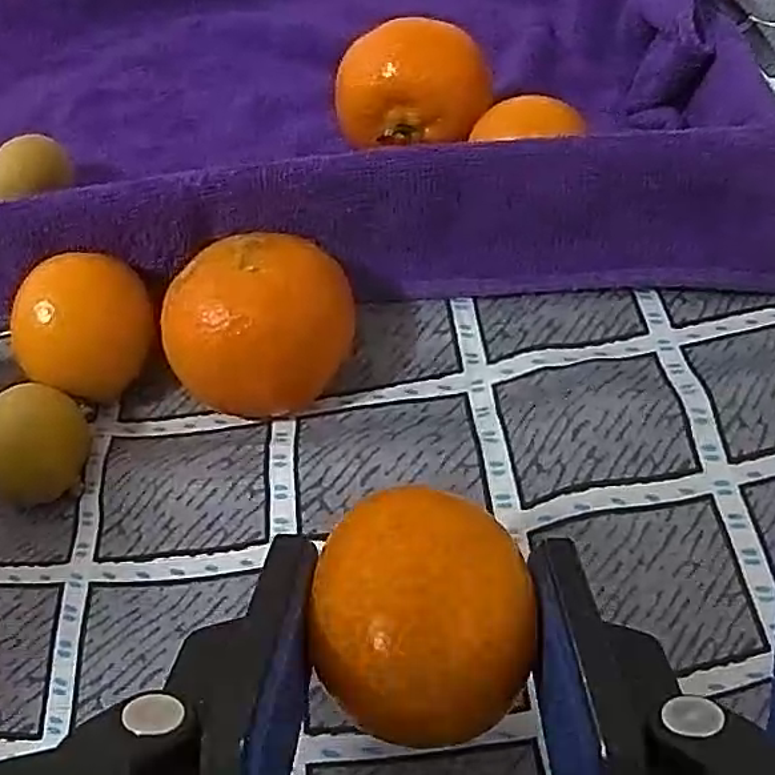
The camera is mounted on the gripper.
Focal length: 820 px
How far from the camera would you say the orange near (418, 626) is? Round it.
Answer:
About 4 inches.
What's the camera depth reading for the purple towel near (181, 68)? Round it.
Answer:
Looks like 12 inches.
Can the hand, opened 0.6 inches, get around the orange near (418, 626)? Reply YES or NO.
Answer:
NO
